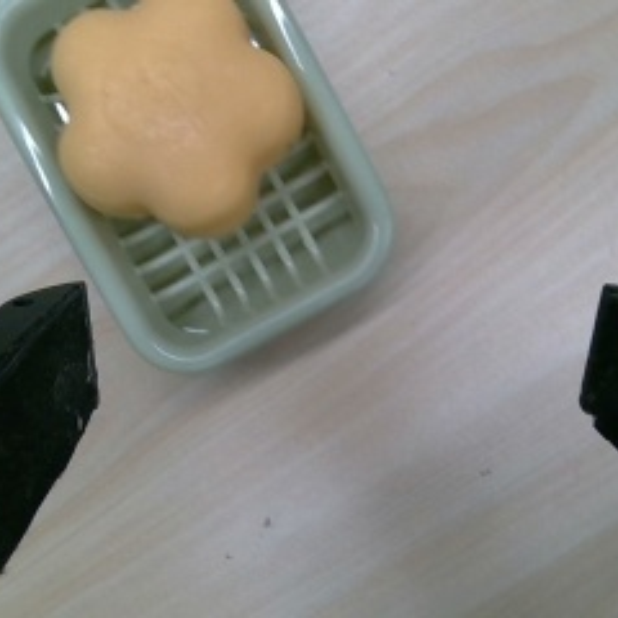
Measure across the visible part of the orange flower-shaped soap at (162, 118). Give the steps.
Real size: about 5.9 cm
Opposite edges: (70, 118), (302, 118)
Apparent size = 302 - 70 = 232 px
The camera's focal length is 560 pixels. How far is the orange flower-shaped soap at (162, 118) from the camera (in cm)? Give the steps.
Depth = focal length * real size / apparent size = 560 * 5.9 / 232 = 14.2 cm
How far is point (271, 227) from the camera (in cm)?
17.8
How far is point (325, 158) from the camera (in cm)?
16.2
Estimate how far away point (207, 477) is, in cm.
19.9
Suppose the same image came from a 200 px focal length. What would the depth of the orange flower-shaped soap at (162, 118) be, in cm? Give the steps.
Depth = focal length * real size / apparent size = 200 * 5.9 / 232 = 5.1 cm
